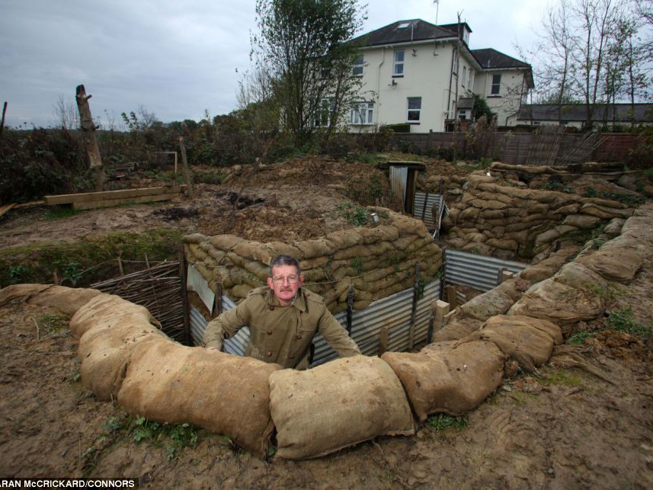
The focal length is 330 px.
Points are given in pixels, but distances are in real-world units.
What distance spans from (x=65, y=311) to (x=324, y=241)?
8.78ft

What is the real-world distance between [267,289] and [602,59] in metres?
16.8

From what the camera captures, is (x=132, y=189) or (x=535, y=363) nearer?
(x=535, y=363)

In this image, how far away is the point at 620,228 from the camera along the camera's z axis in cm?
502

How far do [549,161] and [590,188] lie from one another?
4438 millimetres

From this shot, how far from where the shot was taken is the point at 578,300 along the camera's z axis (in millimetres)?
2621

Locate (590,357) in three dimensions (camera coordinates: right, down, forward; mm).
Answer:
(1726, 735, 2057)

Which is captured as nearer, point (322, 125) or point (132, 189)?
point (132, 189)

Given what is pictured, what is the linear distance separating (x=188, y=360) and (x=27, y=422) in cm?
81

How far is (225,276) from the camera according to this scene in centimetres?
419

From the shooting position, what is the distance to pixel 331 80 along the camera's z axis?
37.8ft

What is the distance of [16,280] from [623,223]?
345 inches

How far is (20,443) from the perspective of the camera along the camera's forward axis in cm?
157

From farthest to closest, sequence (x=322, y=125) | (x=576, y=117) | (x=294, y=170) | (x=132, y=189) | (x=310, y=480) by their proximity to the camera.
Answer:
(x=576, y=117), (x=322, y=125), (x=294, y=170), (x=132, y=189), (x=310, y=480)

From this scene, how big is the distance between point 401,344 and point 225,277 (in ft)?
9.84

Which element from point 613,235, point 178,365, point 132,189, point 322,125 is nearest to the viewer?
point 178,365

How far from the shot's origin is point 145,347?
6.38 feet

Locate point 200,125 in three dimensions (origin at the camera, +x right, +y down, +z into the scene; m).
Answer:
(-5.59, -5.36, 14.89)

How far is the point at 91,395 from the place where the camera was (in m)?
1.90

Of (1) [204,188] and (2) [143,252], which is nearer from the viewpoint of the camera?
(2) [143,252]

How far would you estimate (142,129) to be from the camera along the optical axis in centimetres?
1252

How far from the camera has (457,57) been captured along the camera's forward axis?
18.2 meters

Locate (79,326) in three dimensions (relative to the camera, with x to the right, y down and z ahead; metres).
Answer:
(-1.81, 0.60, 2.48)
